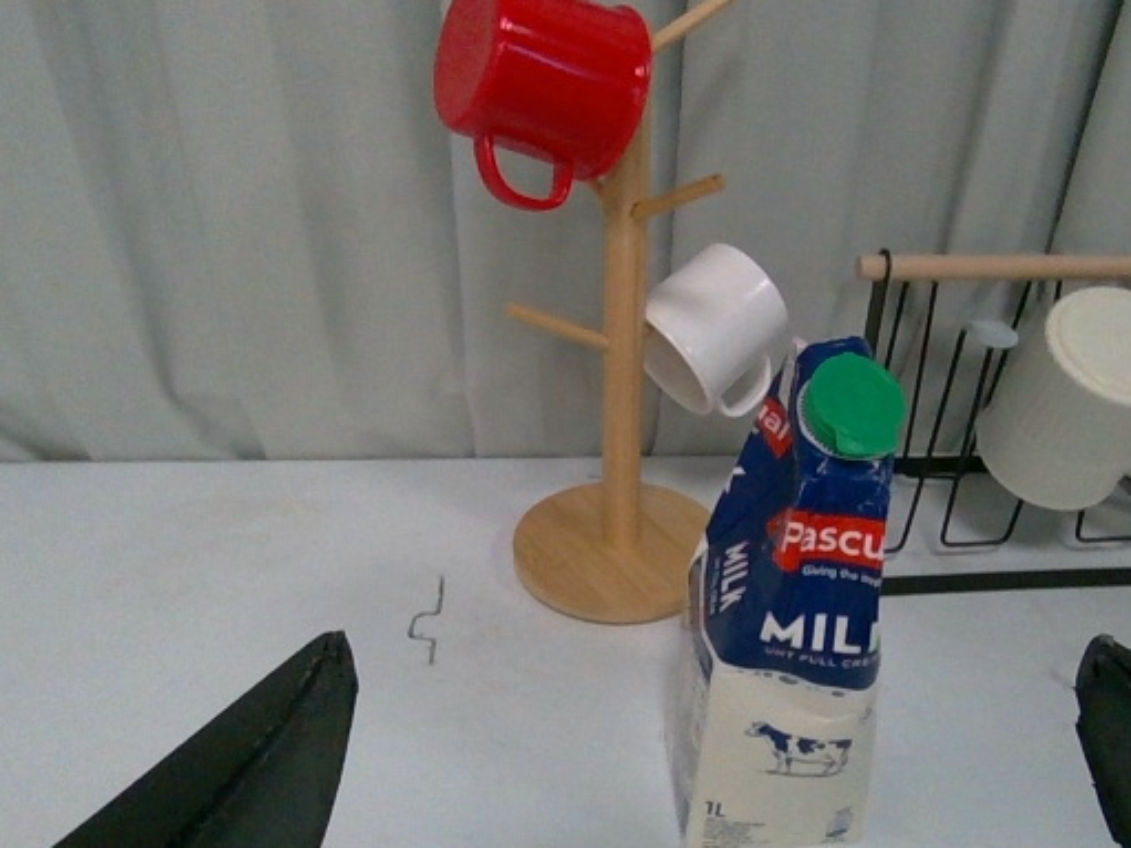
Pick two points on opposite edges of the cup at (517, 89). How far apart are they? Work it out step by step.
Physical size ≈ 8.8 cm
Edge pixels: (434, 63), (635, 127)
Size in the image = √((635 − 434)² + (127 − 63)²) = 211 px
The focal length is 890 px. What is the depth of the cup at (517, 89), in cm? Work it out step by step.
Depth = focal length × physical size ÷ size in the image = 890 × 8.8 ÷ 211 = 37.1 cm
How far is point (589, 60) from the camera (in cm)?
34.5
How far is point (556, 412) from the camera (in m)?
0.596
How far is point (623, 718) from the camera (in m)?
0.423
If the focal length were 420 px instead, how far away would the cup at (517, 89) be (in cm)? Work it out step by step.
Depth = focal length × physical size ÷ size in the image = 420 × 8.8 ÷ 211 = 17.5 cm
